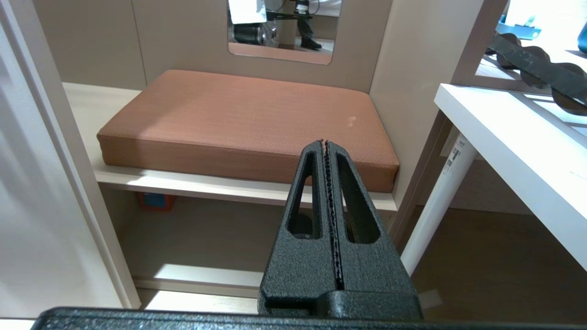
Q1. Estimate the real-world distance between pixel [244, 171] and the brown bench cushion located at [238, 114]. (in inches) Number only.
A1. 6.7

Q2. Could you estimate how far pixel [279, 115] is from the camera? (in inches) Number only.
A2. 30.9

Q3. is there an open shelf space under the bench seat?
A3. yes, there is

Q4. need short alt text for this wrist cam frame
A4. Gripper facing a built-in bench beside a white table

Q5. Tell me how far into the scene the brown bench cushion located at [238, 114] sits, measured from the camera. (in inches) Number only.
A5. 30.1

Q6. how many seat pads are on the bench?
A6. just one

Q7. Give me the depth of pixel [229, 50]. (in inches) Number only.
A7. 37.5

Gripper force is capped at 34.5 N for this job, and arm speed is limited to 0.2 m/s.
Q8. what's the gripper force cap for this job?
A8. The gripper force is capped at 34.5 N.

